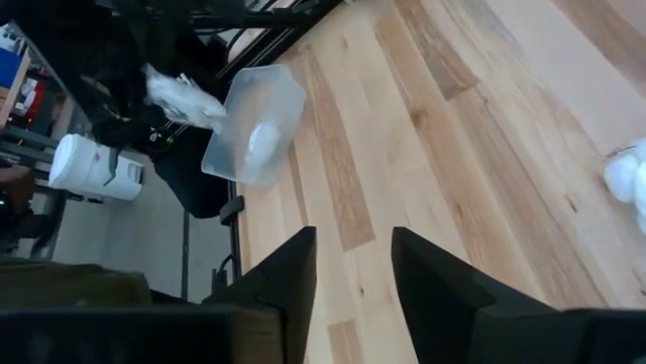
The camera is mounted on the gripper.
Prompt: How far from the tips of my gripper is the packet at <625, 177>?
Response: ~0.238 metres

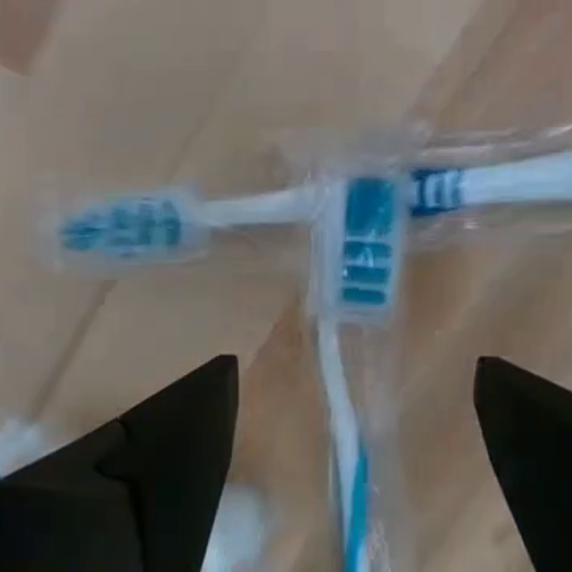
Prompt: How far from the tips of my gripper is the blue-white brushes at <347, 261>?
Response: ~0.027 metres

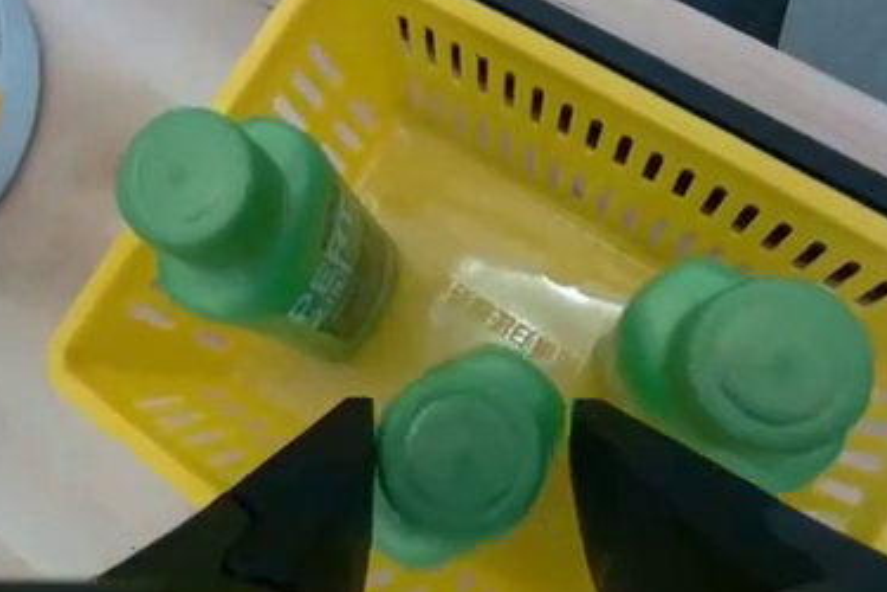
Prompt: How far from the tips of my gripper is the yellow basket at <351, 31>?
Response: ~0.108 metres

